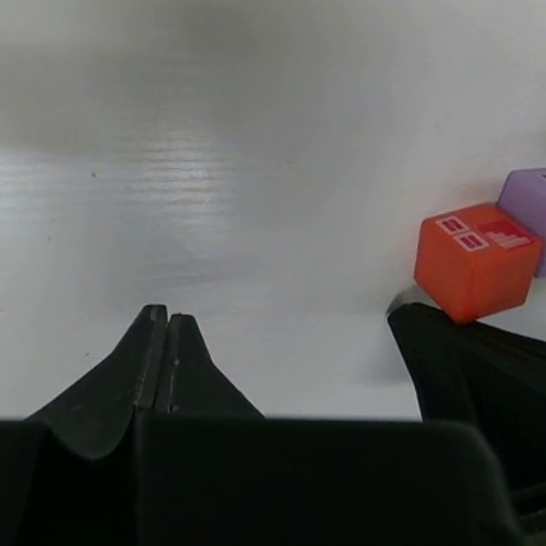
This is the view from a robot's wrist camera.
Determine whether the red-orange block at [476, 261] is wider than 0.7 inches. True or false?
True.
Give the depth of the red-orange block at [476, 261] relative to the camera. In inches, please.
7.9 inches.
